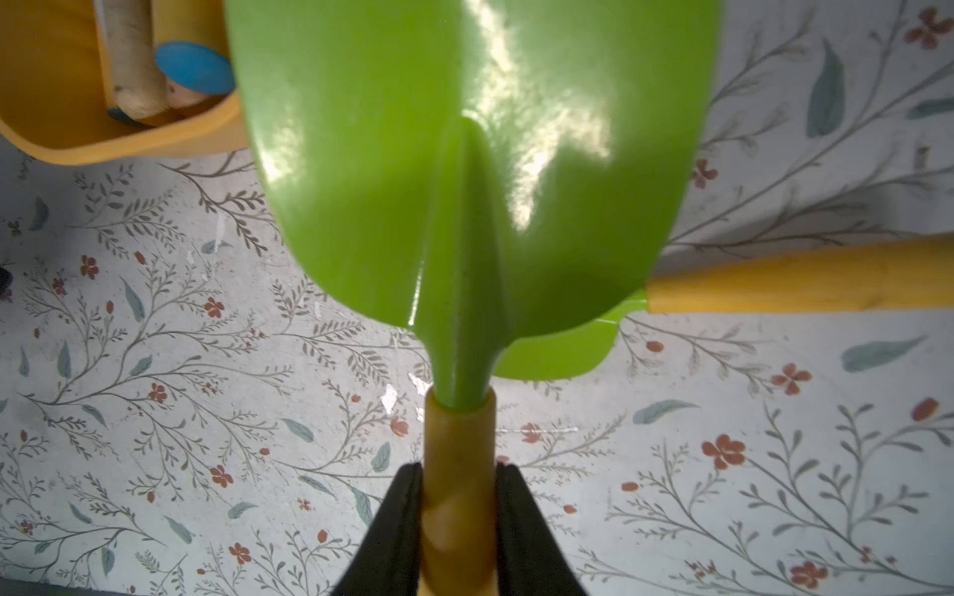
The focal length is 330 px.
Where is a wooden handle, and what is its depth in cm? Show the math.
Position in the image: (833, 276)
Edges: (799, 253), (802, 312)
Apparent span = √((802 - 799)² + (312 - 253)²) = 59 px
Real span ≈ 2.3 cm
Depth = focal length · real span / apparent span = 330 · 2.3 / 59 = 12.9 cm
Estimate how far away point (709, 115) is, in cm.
15.4
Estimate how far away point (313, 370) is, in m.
0.221
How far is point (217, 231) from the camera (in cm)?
21.6
